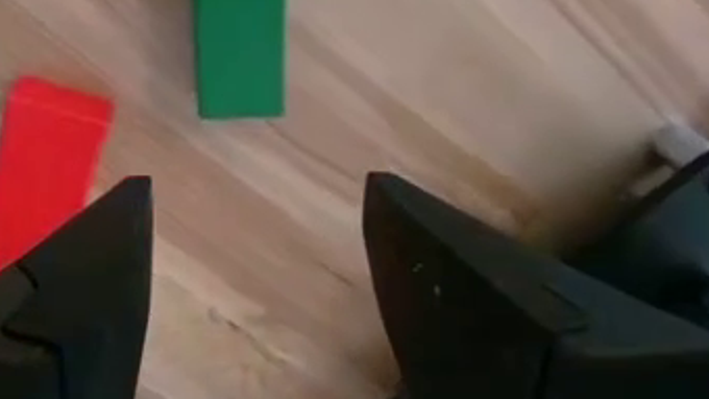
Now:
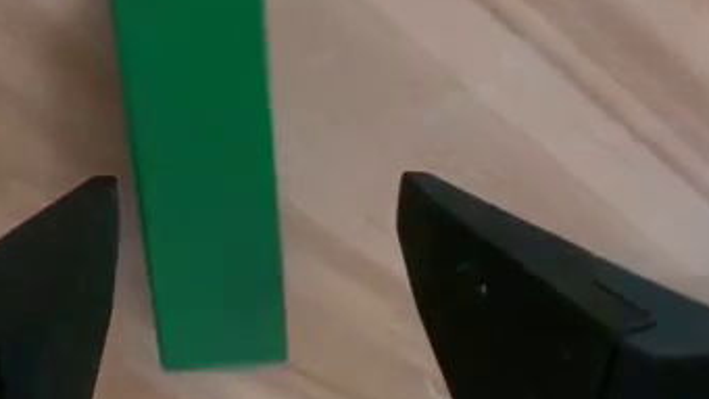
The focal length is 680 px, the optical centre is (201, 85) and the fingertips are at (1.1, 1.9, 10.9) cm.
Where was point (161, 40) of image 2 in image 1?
out of view
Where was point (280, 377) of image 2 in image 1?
[269, 136]
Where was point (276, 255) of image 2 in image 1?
[280, 50]
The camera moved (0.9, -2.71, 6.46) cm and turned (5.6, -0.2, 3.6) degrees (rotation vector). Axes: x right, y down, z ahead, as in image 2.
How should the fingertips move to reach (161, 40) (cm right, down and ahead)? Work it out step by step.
Match in image 1: out of view, so can't triangulate
Depth ≈ 10.8 cm
Right of the camera = (x - centre x) · depth / focal length = (161 - 201) · 10.8 / 680 = -0.6 cm
Down from the camera = (y - centre y) · depth / focal length = (40 - 85) · 10.8 / 680 = -0.7 cm
From the fingertips = (right, down, depth) - fingertips = (-0.6, -0.7, 10.8) - (1.1, 1.9, 10.9) = (-1.7, -2.6, -0.1) cm
Between the fingers? no
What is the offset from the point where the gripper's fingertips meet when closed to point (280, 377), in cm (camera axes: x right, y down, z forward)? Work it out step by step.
Match in image 1: (269, 136)
Lens distortion: small
Without the rotation = (269, 136) rotated by (-5.6, 0.2, -3.6) degrees = (277, 199)
Disparity in y = 199 - 377 = -178 px
Pixels from centre = 199 - 85 = 114 px
Depth = (focal length · move down - pixels from centre · move ahead) / disparity = (680 · (-2.71) - 114 · 6.46) / (-178) = (-1842.8 - 736.44) / (-178) = -2579.24 / (-178) = 14.5 cm
Right of the camera = (x - centre x) · depth / focal length = (280 - 201) · 14.5 / 680 = 1.7 cm
Down from the camera = (y - centre y) · depth / focal length = (377 - 85) · 14.5 / 680 = 6.2 cm
From the fingertips = (right, down, depth) - fingertips = (1.7, 6.2, 14.5) - (1.1, 1.9, 10.9) = (0.6, 4.3, 3.6) cm
Between the fingers? no
